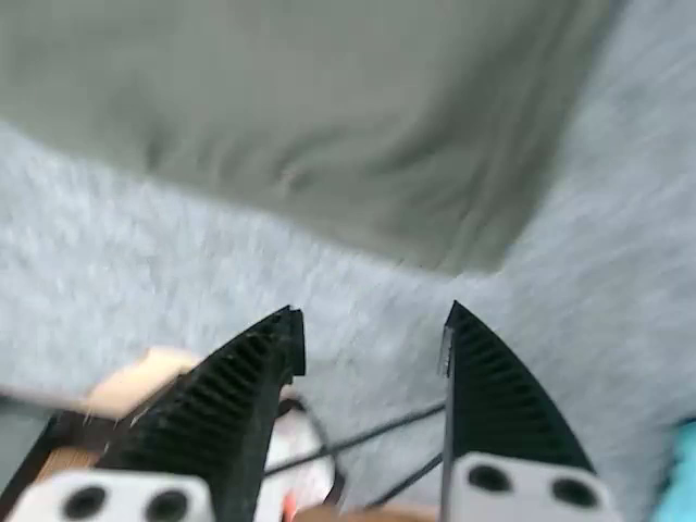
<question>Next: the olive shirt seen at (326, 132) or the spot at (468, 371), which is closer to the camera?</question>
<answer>the spot at (468, 371)</answer>
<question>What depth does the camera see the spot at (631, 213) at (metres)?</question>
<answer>0.164 meters</answer>
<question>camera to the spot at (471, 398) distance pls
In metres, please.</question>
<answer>0.097 meters</answer>
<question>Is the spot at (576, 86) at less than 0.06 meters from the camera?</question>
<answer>no</answer>
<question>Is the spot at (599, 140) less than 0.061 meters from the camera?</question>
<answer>no</answer>
